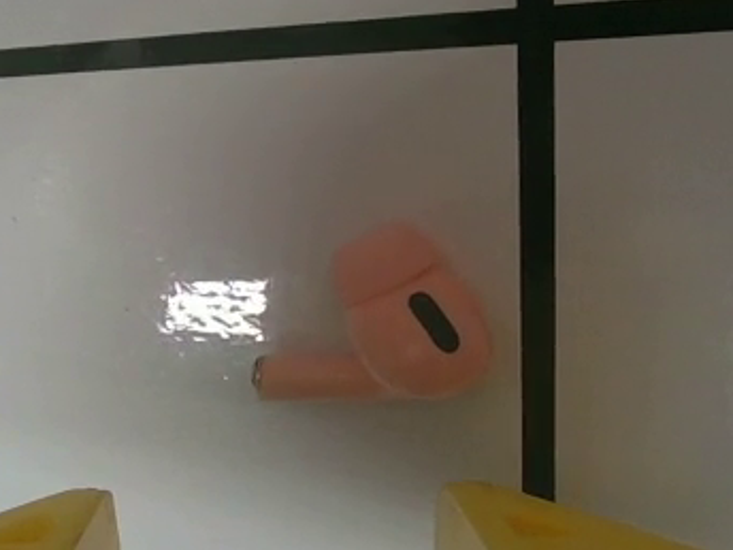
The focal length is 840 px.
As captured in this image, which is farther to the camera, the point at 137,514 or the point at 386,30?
the point at 137,514

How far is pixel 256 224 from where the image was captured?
112 mm

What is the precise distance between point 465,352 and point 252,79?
0.044 meters

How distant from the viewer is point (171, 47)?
10.7 centimetres

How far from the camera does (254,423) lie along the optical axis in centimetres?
12.1

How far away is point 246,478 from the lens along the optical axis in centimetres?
12.4

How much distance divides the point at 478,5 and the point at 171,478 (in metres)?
0.081

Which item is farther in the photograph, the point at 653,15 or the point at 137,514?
the point at 137,514

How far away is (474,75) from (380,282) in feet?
0.093

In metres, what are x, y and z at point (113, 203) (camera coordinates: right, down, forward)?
(-0.036, -0.010, 0.116)

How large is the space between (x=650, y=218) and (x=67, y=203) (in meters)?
0.078

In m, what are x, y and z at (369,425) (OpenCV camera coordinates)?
(0.000, 0.020, 0.117)

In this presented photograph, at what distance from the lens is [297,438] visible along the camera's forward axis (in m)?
0.120

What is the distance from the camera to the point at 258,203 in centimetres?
11.1

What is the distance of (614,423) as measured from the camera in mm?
108

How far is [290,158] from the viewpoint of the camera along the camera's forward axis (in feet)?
0.354

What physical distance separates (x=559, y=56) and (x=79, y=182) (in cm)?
6.7

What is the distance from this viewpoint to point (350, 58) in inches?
4.02

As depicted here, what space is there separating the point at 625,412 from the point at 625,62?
1.64 inches

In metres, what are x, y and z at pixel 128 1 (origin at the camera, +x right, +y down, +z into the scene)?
(-0.031, -0.036, 0.106)
